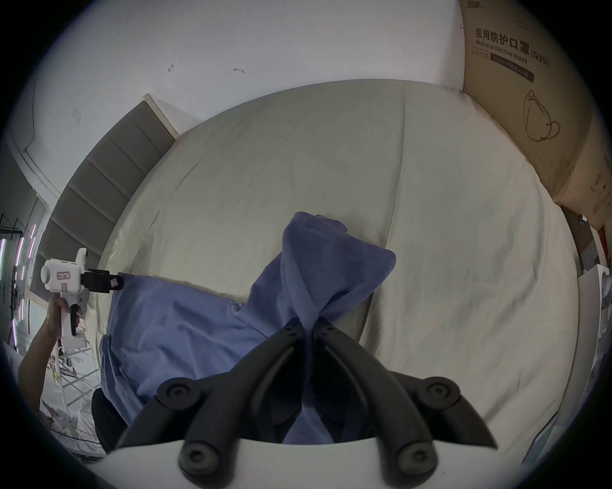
Query: Is it the point at x=285, y=333 or the point at x=413, y=361 that's closer to the camera?
Result: the point at x=285, y=333
Query: Along the viewing direction, how far away is the point at x=202, y=330?
Result: 177 mm
Query: From this vantage point, how far off is the point at x=428, y=175?
Result: 202 mm
Query: What depth would a depth sensor at the camera report for the point at x=212, y=311?
Result: 188 mm
Query: 200 mm: is the point at x=306, y=101 farther than that from the camera? Write 1 for yes and 0 for no.
Result: 1
